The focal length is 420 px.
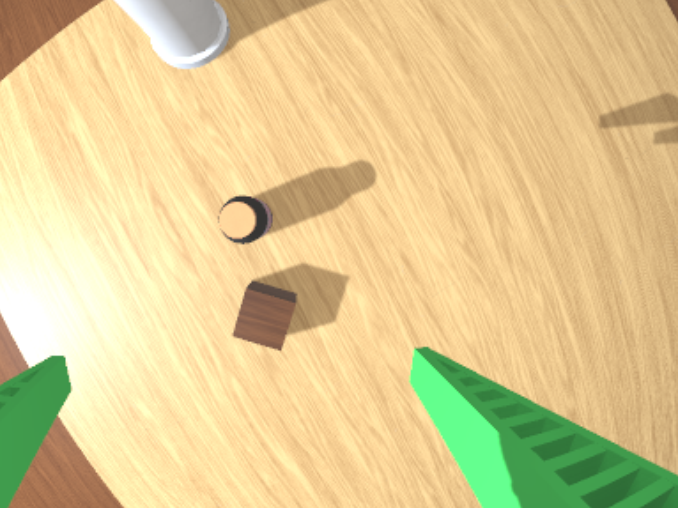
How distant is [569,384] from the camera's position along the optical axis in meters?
0.489

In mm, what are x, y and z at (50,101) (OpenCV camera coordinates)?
(-346, -191, 398)

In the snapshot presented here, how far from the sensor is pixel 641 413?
0.511 meters

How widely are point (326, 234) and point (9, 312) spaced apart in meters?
0.424

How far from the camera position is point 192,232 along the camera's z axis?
430mm

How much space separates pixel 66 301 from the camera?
424mm

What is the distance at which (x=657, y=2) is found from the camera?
1.491ft

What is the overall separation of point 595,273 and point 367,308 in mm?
309

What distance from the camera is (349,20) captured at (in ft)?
1.386

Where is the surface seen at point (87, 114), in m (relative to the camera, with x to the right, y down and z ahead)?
(-0.289, -0.167, 0.405)

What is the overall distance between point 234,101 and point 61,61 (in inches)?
9.45

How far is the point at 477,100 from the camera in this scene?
1.454 feet

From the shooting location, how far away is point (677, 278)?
1.620 feet

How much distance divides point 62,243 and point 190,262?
166 millimetres

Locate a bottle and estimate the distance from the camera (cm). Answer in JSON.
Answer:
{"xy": [245, 220], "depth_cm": 33.2}

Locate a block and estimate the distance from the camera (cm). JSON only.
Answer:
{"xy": [264, 315], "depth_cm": 39.5}
